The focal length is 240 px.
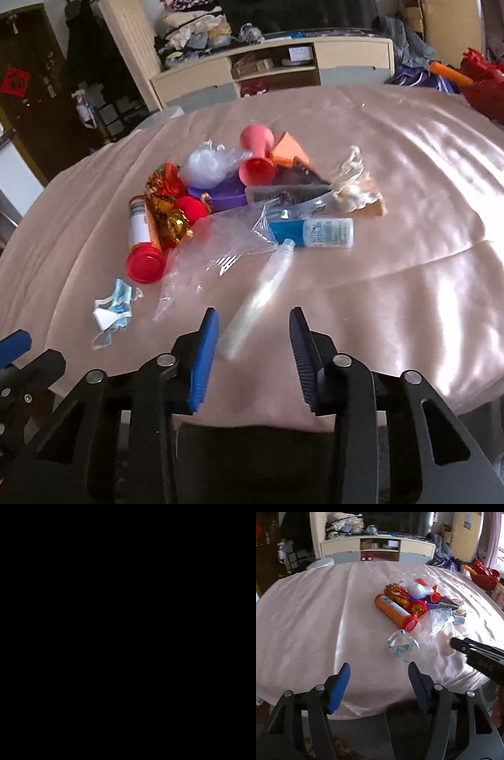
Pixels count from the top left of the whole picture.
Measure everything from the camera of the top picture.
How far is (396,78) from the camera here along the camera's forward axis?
38.48 inches

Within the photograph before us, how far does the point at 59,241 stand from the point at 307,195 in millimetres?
333

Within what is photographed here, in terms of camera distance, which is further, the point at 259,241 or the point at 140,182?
the point at 140,182

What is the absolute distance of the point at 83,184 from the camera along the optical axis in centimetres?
37.7

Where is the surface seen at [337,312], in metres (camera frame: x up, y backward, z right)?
(-0.034, -0.129, 0.048)

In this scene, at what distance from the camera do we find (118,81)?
1352mm

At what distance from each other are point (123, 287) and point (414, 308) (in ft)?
0.640

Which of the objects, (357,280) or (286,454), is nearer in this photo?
(286,454)

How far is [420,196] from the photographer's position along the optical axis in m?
0.164

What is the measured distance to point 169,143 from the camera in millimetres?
350

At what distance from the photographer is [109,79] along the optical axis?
4.350 feet

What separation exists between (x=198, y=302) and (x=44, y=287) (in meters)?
0.228

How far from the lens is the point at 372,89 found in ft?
1.135

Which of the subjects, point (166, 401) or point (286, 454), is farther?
point (286, 454)

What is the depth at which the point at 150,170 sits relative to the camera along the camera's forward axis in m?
0.303

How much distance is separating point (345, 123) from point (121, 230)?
300 millimetres

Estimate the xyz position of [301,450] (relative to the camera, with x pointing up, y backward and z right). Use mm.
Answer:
(-98, -88, 25)
